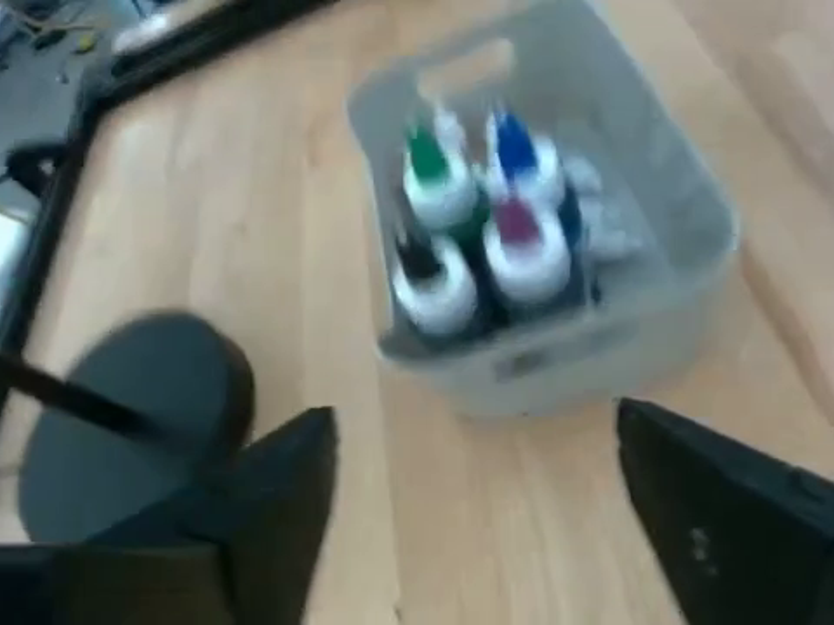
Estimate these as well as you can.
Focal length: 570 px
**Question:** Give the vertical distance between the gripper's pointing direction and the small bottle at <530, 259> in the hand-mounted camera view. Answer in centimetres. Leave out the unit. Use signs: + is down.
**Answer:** -0.9

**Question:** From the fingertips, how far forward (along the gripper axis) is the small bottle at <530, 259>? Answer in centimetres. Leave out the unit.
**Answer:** 8.9

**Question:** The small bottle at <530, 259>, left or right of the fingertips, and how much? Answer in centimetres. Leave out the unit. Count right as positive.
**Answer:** 2.6

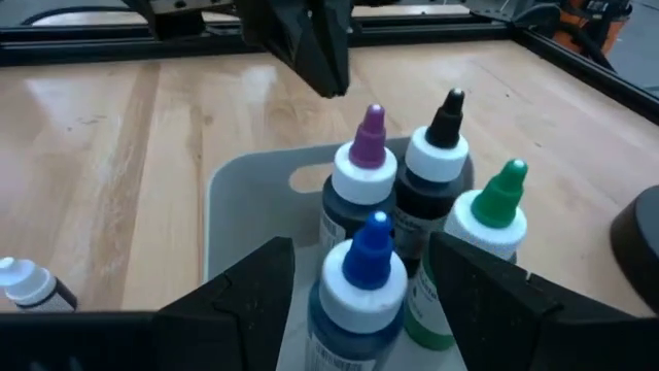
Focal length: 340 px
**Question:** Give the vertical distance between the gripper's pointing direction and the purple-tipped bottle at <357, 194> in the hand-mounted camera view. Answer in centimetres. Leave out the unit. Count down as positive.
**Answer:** -0.5

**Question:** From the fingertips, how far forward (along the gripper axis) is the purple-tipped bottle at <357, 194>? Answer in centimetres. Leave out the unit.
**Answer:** 3.3

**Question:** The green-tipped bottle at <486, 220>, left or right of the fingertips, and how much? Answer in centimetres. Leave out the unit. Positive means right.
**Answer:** 4.6

